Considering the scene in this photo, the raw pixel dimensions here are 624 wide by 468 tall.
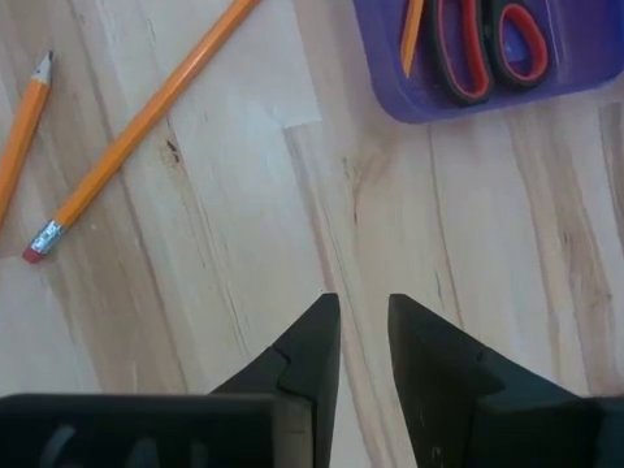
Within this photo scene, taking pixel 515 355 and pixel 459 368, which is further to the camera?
pixel 515 355

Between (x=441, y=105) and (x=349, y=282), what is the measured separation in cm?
10.5

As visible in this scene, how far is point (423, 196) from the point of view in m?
0.227

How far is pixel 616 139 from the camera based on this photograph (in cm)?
26.1

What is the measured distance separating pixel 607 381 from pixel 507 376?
0.264 m

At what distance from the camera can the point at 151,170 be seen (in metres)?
0.193

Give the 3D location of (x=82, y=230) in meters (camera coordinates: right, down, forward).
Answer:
(-0.100, -0.001, 0.186)

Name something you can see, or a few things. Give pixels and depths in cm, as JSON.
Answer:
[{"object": "orange pencil", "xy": [411, 31], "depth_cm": 21.4}]

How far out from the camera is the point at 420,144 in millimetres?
226

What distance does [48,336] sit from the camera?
0.184m

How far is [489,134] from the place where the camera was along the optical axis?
23.7cm

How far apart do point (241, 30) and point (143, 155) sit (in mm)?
75

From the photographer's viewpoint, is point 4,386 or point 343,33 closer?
point 4,386

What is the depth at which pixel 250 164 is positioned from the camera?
0.669 ft

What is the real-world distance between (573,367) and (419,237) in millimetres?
134

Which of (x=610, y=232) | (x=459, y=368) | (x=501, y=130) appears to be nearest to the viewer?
(x=459, y=368)

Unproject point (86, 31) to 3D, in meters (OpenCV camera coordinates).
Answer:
(-0.097, -0.087, 0.185)

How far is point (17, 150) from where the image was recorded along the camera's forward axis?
177 millimetres
